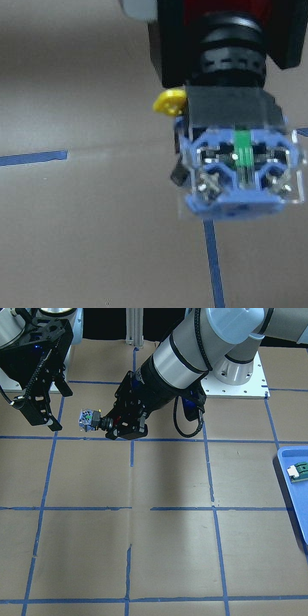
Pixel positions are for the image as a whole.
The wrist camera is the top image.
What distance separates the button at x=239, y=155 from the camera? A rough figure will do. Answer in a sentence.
It's roughly 18 cm from the lens.
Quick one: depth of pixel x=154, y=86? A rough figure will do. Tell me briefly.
50 cm from the camera.
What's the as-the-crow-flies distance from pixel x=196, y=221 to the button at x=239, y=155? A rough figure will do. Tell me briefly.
About 31 cm, straight-line.
